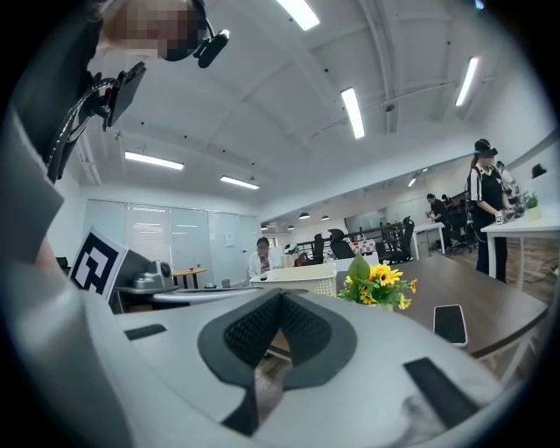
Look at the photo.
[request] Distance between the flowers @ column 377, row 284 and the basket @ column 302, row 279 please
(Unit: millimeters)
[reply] 246 mm
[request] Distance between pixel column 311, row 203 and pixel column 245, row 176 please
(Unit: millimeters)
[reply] 2438 mm
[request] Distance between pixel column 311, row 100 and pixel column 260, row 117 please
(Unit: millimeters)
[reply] 1148 mm
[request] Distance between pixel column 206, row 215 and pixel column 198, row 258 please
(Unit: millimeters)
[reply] 1299 mm
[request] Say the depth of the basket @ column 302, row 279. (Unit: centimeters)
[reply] 43.7 cm
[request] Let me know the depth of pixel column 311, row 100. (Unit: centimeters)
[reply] 212.8 cm
